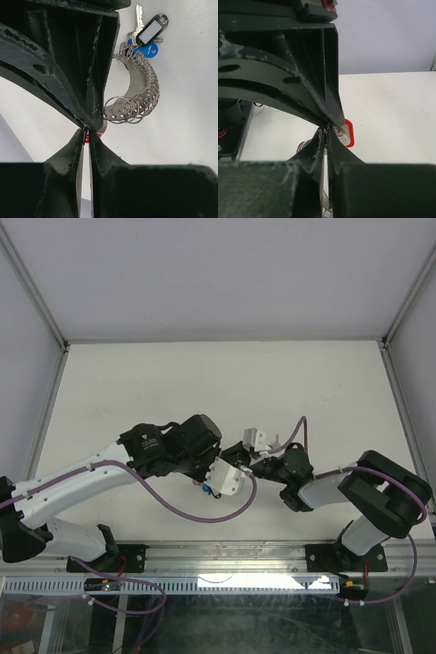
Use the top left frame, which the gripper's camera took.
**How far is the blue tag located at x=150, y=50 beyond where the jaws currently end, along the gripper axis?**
153mm ahead.

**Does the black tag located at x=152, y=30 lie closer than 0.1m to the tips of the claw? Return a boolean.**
false

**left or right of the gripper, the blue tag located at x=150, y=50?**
My answer: right.

